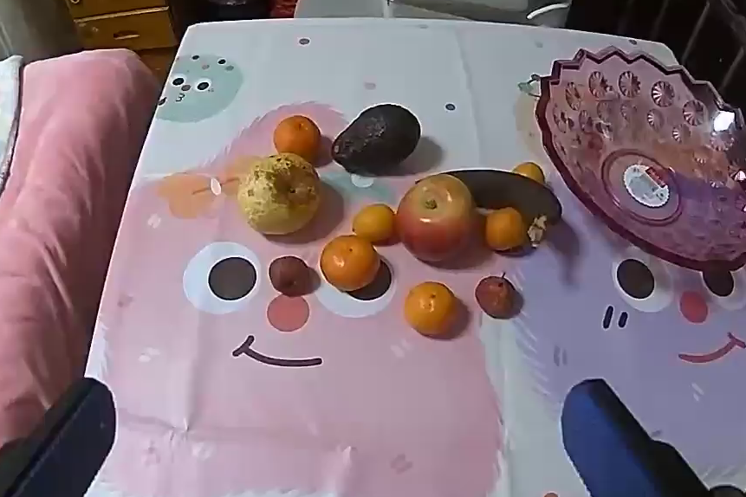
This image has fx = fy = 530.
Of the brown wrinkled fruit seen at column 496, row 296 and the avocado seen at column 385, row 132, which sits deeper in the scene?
The avocado.
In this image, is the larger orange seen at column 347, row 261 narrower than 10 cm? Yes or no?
Yes.
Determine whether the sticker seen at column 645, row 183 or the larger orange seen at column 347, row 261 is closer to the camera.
The larger orange.
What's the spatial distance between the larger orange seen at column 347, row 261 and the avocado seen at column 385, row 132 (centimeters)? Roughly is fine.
Around 13 cm.
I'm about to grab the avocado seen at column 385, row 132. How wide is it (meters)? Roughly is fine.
Around 0.08 m.
